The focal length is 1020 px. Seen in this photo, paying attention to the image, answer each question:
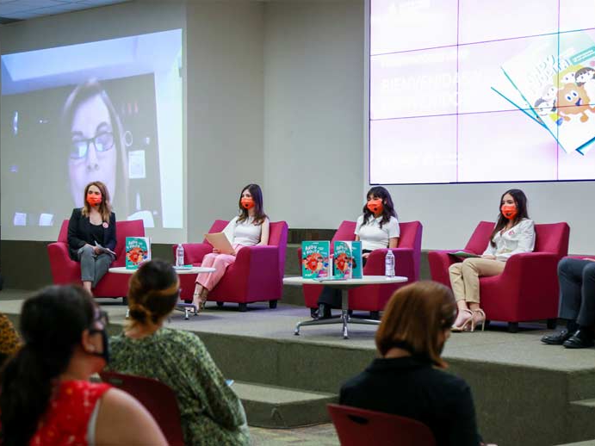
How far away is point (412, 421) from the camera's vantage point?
2.32 metres

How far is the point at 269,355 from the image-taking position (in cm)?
630

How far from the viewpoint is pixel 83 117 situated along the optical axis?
1075 centimetres

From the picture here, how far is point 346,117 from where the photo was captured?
390 inches

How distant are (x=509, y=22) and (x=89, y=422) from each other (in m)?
6.90

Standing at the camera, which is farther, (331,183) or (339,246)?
(331,183)

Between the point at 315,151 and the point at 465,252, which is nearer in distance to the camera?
the point at 465,252

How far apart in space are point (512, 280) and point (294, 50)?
446cm

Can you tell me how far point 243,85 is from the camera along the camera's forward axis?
1029 cm

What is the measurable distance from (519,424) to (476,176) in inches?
143

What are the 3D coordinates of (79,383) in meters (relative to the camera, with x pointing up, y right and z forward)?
(-0.29, -0.39, 1.82)

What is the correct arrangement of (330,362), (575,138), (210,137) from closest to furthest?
(330,362) < (575,138) < (210,137)

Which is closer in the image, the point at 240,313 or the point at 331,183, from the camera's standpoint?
the point at 240,313

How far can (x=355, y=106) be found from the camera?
983cm

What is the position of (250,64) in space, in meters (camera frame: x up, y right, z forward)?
(1.62, -0.48, 10.35)

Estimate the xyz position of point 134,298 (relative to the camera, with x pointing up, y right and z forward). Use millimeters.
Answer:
(-224, -483, 3021)

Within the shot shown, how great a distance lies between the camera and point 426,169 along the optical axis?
8.64 m

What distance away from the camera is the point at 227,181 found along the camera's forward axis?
10190 millimetres

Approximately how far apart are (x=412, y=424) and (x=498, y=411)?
2.95m

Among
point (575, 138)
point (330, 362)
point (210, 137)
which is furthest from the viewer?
point (210, 137)

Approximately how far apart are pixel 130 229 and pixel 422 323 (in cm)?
689

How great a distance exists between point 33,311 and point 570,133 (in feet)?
21.3

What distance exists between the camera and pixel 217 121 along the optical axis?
1006 cm
